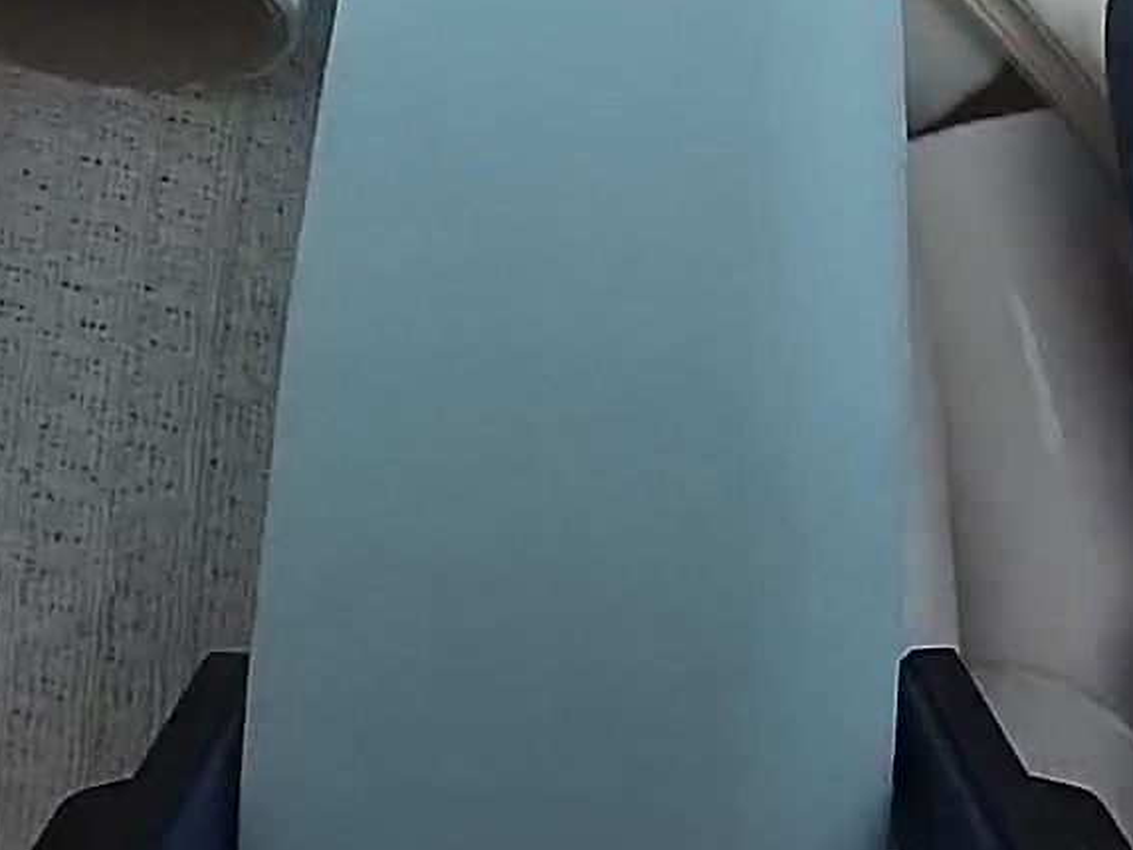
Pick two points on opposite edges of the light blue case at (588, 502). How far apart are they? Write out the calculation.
Physical size: about 5.2 cm
Edges: (271, 473), (902, 532)
Size in pixels = sqrt((902 - 271)^2 + (532 - 473)^2) = 634 px
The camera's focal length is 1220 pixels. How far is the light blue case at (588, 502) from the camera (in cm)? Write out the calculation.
Depth = focal length * physical size / size in pixels = 1220 * 5.2 / 634 = 10.0 cm
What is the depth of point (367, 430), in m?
0.10
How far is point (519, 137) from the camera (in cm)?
10.2
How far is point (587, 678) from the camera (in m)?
0.09
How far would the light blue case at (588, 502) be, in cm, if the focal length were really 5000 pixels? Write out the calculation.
Depth = focal length * physical size / size in pixels = 5000 * 5.2 / 634 = 41.0 cm
